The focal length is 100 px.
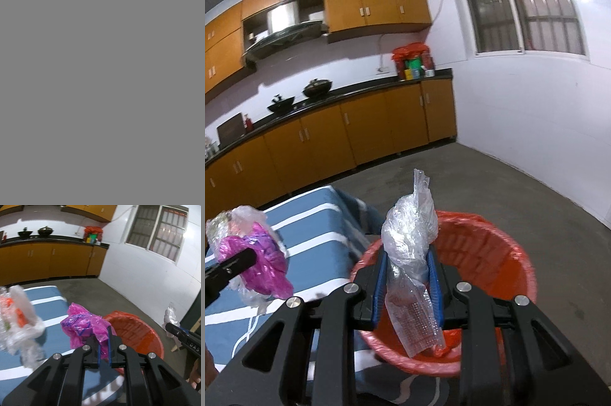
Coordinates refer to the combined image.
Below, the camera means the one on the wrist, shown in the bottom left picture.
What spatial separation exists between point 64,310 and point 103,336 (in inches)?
11.29

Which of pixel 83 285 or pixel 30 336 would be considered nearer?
pixel 30 336

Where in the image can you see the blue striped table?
(1, 362)

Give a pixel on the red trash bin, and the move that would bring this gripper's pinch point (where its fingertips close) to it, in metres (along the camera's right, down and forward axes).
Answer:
(135, 333), offset (0.170, 0.104, 0.305)

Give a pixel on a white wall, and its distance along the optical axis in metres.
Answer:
(143, 279), 1.397 metres

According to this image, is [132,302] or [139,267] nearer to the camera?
[139,267]

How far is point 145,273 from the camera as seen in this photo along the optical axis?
135.1 centimetres

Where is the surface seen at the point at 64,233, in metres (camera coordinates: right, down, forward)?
(-0.797, -1.558, 1.514)

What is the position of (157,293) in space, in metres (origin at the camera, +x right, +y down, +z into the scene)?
(0.872, -0.181, 1.253)

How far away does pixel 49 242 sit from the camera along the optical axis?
1.10m

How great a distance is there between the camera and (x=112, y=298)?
1599mm

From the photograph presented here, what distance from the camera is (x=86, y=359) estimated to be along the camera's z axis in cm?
6.6

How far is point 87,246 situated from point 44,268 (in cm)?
88.2

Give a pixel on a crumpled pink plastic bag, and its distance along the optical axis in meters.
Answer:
[83, 325], 0.107 meters

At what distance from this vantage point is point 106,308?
1.32m

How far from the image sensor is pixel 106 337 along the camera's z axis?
94mm

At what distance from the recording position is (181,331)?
12.1 centimetres

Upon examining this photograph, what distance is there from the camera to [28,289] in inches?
14.85

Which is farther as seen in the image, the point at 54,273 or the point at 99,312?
the point at 54,273

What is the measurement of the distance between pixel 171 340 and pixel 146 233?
1947 millimetres

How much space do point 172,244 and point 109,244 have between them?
1315mm
